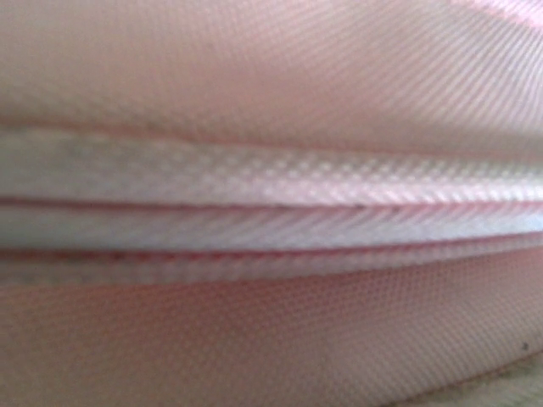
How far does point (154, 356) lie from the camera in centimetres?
5.3

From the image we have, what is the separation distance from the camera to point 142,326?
0.05 meters

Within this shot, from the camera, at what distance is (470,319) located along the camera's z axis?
0.07m
